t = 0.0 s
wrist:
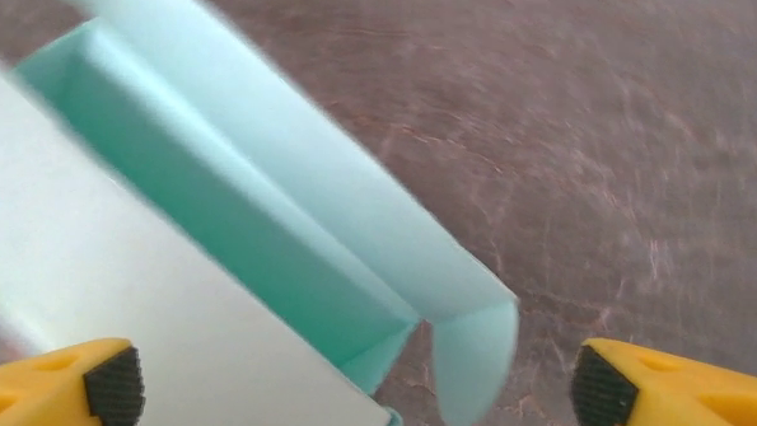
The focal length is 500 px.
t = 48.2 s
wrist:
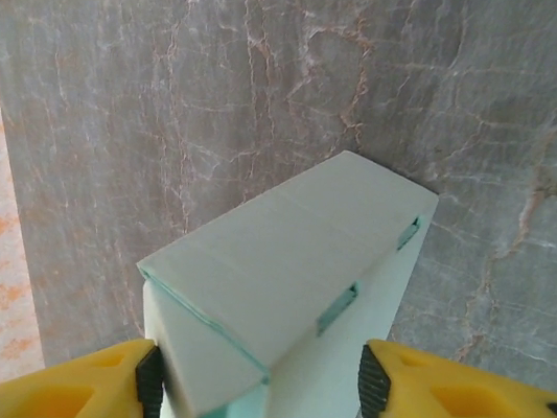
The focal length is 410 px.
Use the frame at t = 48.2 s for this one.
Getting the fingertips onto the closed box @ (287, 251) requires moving 0 inches to the right, 1 inch up and 1 inch forward.
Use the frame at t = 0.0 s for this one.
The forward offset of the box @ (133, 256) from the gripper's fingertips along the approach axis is 1 inch.
